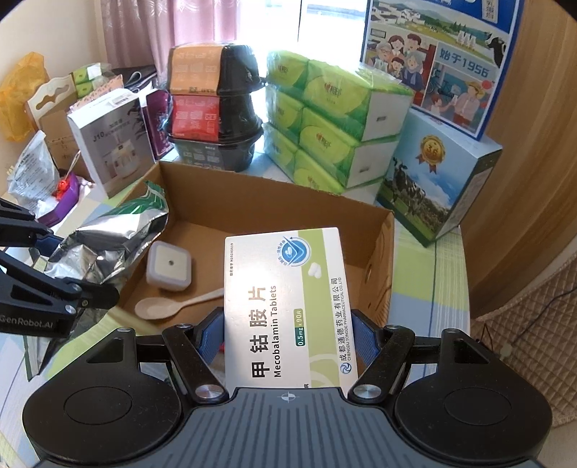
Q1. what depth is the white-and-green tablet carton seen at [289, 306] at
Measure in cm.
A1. 13.1 cm

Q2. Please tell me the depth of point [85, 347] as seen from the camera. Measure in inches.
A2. 11.7 in

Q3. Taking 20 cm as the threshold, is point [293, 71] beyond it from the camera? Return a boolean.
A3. true

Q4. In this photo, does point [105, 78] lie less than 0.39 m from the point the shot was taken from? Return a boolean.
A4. false

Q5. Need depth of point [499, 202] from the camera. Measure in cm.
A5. 49.4 cm

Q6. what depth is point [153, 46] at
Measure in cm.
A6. 104.2 cm

